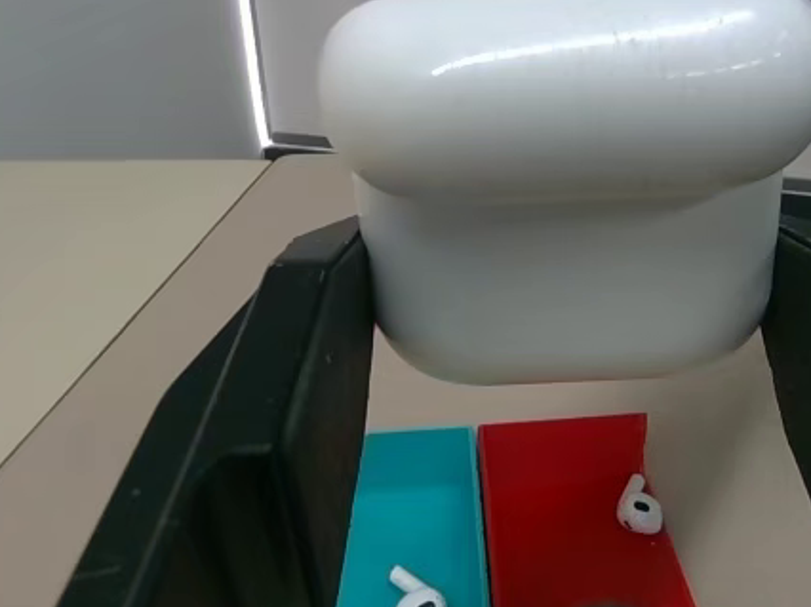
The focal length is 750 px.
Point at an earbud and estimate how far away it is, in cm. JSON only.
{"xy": [640, 516], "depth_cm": 28.9}
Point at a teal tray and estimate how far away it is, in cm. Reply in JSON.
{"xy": [417, 512], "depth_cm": 30.7}
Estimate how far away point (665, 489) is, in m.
0.320
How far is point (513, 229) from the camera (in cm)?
8.5
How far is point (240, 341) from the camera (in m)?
0.069
